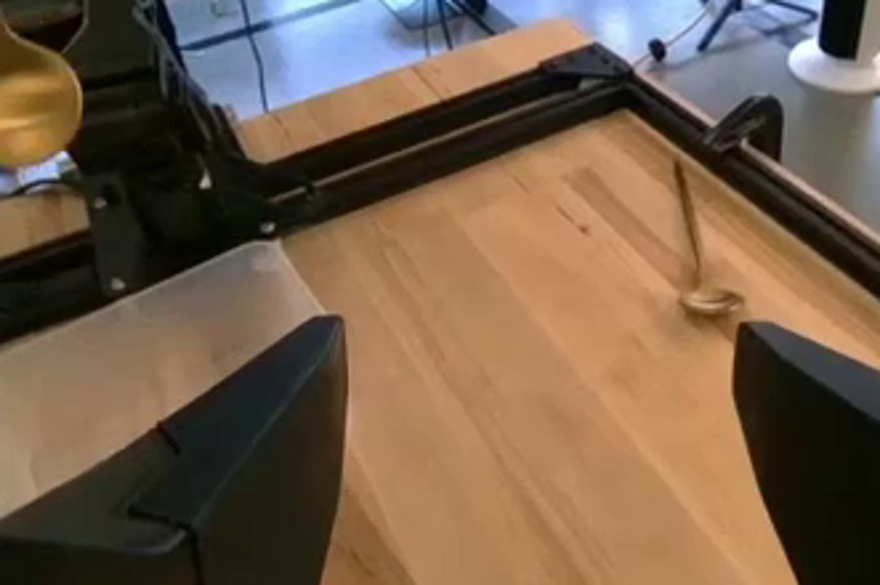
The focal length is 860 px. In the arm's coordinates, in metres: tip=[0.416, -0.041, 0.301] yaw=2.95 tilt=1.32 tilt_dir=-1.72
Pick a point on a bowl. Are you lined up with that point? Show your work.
Bowl: pixel (14, 97)
Spot straight below the gripper: below the picture
Error right in the picture ≈ -0.165 m
Error up in the picture ≈ 0.161 m
Picture right, in the arm's axes = (cos(yaw), sin(yaw)) = (cos(2.95), sin(2.95)) = (-0.982, 0.190)
Picture up, in the arm's axes = (-sin(yaw), cos(yaw)) = (-0.190, -0.982)
Move = error right × picture right + error up × picture up = -0.165 × (-0.982, 0.190) + 0.161 × (-0.190, -0.982) = (0.131, -0.189) m
New position = tip + move = (0.416, -0.041) + (0.131, -0.189) = (0.547, -0.230) m
Length of the move = √(0.131² + (-0.189)²) = 0.230 m
Lined up (within 0.02 m)? 0.230 ≥ 0.02, so no
